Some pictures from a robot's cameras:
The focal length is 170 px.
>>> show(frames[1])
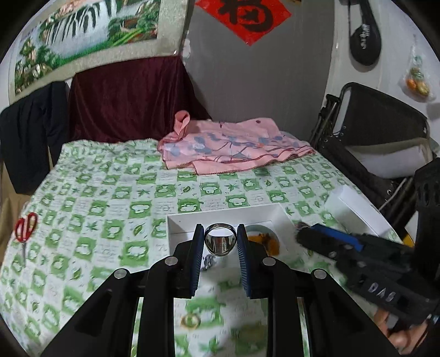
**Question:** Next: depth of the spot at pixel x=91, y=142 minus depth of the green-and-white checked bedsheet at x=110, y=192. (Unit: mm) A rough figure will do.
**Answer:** 139mm

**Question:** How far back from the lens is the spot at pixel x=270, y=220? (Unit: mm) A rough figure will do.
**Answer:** 294mm

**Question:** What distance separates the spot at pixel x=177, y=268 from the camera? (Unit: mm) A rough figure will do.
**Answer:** 75mm

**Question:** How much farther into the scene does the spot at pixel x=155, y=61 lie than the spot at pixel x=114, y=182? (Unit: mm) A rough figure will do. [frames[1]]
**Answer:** 50mm

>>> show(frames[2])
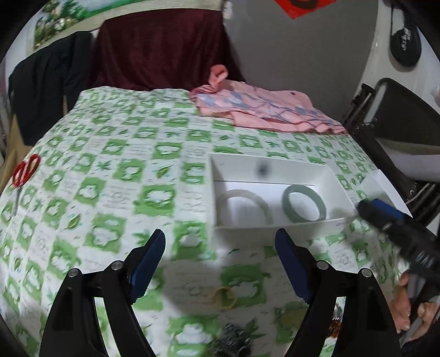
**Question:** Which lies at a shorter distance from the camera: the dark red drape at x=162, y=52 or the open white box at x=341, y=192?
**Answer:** the open white box

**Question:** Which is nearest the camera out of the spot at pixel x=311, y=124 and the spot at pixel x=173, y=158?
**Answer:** the spot at pixel x=173, y=158

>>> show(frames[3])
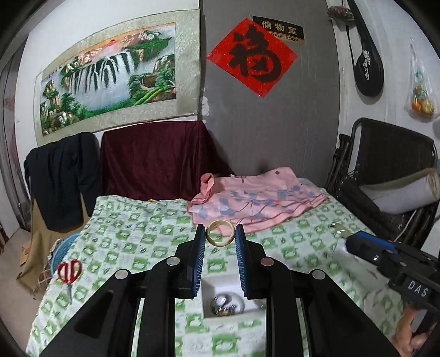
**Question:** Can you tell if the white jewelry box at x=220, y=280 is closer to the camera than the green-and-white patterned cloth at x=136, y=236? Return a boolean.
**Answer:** true

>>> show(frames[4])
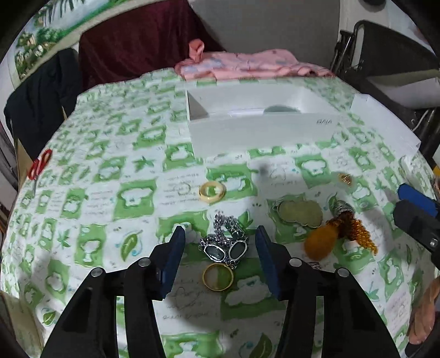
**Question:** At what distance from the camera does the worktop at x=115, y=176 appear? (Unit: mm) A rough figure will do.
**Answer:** 165mm

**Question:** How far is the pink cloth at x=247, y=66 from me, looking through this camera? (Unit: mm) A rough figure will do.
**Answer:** 369mm

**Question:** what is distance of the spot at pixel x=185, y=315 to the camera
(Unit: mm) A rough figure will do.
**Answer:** 88mm

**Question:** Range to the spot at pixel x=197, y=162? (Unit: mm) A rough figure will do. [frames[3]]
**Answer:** 593mm

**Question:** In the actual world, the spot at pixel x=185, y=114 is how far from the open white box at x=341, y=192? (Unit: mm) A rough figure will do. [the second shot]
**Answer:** 323mm

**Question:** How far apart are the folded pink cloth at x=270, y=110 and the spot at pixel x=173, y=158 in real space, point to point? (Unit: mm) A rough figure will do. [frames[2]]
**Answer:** 301mm

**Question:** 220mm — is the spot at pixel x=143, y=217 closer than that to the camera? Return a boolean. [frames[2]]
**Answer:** true

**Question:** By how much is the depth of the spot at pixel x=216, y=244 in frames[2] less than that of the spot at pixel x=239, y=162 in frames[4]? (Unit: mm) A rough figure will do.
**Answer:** 26mm

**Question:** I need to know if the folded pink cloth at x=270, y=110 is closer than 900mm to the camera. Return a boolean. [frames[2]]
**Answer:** true

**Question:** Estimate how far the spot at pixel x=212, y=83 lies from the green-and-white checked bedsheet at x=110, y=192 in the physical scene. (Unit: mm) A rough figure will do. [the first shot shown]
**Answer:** 600mm

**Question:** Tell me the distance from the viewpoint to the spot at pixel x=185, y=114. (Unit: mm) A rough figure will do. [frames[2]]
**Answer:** 332mm

